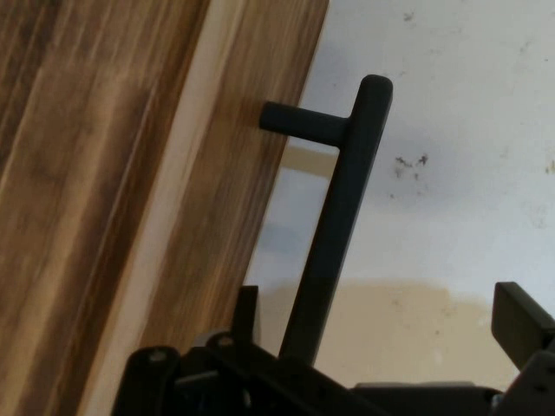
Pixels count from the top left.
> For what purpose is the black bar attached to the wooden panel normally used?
Pulling something open or closed.
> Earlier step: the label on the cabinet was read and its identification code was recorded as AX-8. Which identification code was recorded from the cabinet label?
The recorded identification code was AX-8.
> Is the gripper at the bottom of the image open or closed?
The gripper appears to be open.
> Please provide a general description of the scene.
A wooden surface with light and dark brown grain fills the left side of the image, and a black bar-shaped handle projects from its edge. To the right is a pale, marked surface with beige patches. Black parts of a gripper are visible along the bottom and at the lower right.
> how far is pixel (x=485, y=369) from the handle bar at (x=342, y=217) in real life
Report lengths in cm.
11.6
